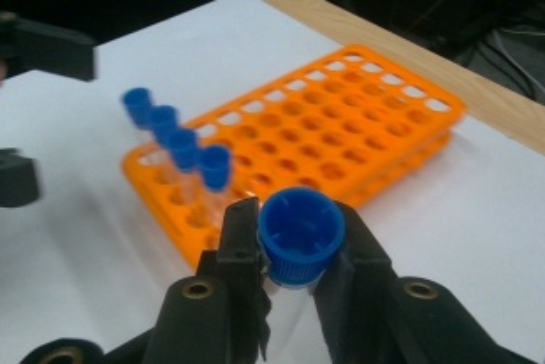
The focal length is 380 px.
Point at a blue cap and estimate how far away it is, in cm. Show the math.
Pixel: (303, 224)
Edge pixels: (289, 188), (316, 279)
Size in pixels = √((316 − 289)² + (279 − 188)²) = 95 px
Real size ≈ 2.1 cm
Depth = focal length × real size ÷ size in pixels = 380 × 2.1 ÷ 95 = 8.4 cm
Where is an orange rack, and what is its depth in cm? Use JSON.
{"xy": [347, 123], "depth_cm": 28.7}
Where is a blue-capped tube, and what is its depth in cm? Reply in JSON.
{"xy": [215, 162], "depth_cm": 17.1}
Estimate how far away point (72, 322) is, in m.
0.251
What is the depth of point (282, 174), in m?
0.263
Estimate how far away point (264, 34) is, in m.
0.465
